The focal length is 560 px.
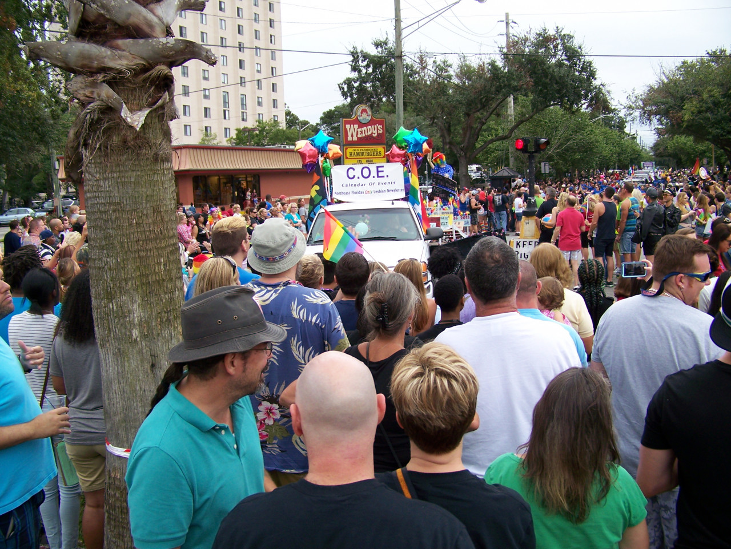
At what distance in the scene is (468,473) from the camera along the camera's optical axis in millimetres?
1785

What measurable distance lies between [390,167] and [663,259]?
8185 millimetres

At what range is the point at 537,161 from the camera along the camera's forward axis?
141ft

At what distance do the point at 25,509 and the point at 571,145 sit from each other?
43.0 m

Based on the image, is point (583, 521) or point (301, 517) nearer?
point (301, 517)

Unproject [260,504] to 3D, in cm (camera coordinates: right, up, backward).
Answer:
(-28, -60, -148)

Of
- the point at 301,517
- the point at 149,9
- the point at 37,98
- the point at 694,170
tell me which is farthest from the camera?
the point at 694,170

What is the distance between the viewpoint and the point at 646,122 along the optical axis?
3719 cm

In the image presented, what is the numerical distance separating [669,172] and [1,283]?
66561 mm

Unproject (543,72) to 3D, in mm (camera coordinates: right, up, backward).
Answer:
(10342, 11699, -32656)

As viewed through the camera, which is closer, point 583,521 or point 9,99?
point 583,521

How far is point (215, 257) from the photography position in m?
3.52

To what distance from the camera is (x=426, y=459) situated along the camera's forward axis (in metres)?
1.80

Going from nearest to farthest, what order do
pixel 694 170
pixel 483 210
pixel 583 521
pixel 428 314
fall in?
1. pixel 583 521
2. pixel 428 314
3. pixel 483 210
4. pixel 694 170

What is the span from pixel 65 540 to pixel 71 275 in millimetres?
2320

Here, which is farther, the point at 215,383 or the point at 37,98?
the point at 37,98

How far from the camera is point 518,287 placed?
3395 millimetres

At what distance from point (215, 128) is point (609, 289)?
2927 inches

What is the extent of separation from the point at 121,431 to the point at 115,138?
4.91ft

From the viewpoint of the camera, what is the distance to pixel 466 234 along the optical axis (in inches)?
746

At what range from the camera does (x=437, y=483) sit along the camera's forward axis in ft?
5.72

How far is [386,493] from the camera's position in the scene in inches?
58.2

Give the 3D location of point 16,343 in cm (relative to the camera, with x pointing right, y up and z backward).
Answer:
(-237, -47, -384)
